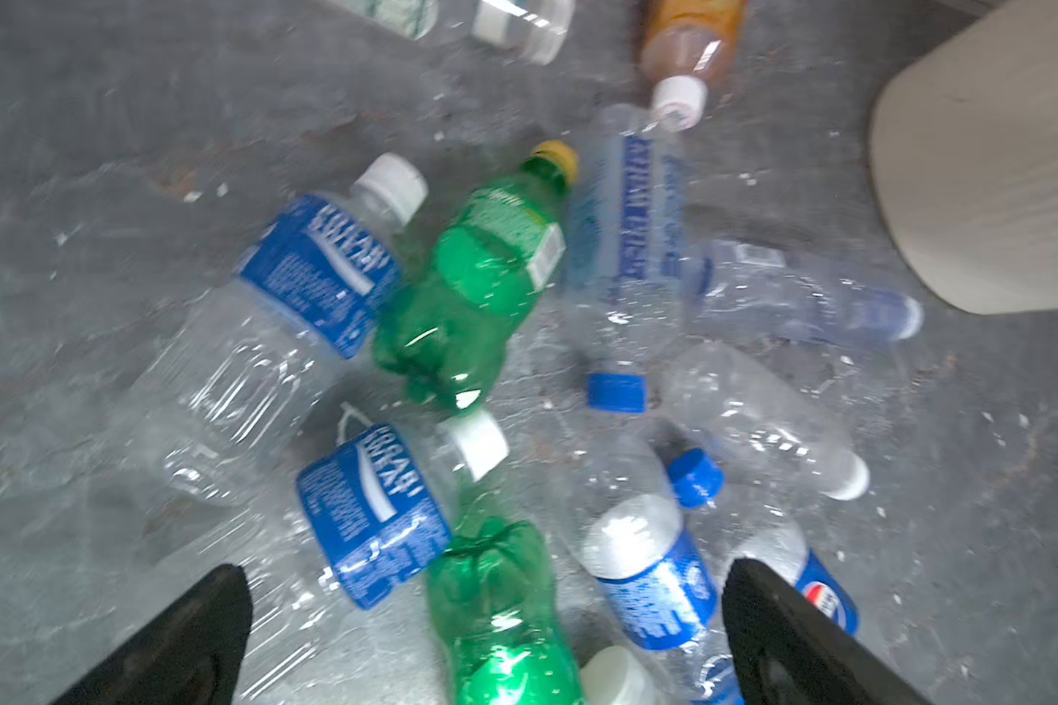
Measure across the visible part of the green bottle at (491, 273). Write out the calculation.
True size ≈ 5.6 cm
Opposite edges: (435, 244), (539, 299)
Size in the image = √((539 − 435)² + (299 − 244)²) = 118 px
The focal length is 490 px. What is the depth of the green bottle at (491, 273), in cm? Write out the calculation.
Depth = focal length × true size ÷ size in the image = 490 × 5.6 ÷ 118 = 23.3 cm
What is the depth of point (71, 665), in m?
0.210
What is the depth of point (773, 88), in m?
0.394
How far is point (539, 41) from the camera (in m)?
0.290
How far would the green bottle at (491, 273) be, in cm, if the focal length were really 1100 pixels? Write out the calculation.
Depth = focal length × true size ÷ size in the image = 1100 × 5.6 ÷ 118 = 52.2 cm
